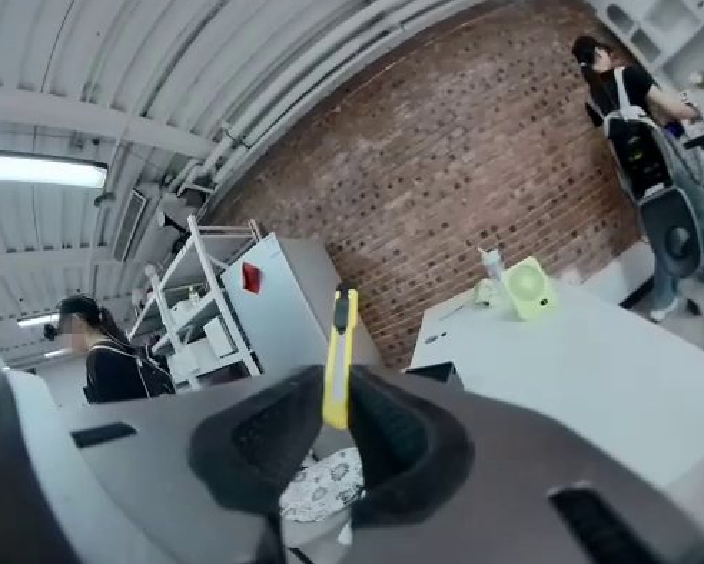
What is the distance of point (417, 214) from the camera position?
1.39 m

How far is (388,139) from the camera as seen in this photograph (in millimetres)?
1349

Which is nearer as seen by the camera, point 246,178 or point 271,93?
point 271,93

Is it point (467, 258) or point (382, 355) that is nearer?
point (467, 258)

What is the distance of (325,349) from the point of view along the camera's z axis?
1074 mm

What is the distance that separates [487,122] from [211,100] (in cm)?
214.7

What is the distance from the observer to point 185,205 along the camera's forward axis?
1769mm

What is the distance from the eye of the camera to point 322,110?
146.2 cm

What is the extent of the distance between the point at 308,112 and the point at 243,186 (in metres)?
0.94

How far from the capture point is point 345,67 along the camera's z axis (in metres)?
1.17

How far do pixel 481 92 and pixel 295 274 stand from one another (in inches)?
68.43

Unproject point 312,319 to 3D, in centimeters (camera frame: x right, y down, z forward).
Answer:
(-19.4, 19.1, 107.1)

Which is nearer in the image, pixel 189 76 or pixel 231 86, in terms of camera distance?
pixel 189 76

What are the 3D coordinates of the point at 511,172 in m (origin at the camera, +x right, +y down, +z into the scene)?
(1.044, -0.674, 1.128)

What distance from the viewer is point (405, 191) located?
54.59 inches

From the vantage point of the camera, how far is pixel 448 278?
139.6cm

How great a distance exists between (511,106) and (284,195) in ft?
6.17
